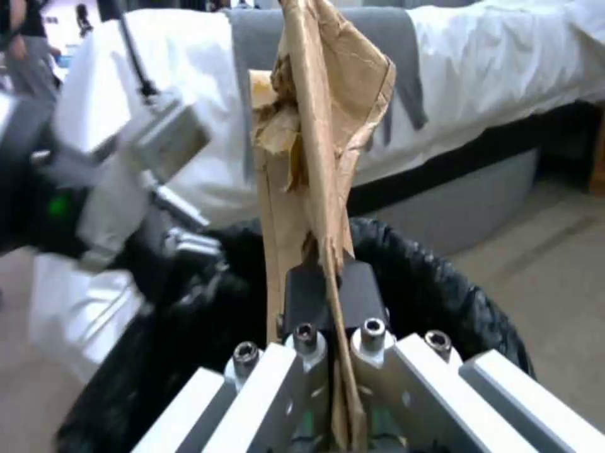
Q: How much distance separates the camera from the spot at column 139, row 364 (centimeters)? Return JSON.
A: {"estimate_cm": 20.9}
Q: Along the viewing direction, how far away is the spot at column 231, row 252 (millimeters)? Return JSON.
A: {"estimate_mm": 245}
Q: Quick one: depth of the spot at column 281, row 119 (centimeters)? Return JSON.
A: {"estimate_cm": 13.4}
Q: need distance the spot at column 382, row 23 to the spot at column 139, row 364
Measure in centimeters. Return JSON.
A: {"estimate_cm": 68.2}
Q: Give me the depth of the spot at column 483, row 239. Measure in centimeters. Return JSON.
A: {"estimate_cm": 106.5}
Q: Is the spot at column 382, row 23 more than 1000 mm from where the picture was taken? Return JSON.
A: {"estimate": false}
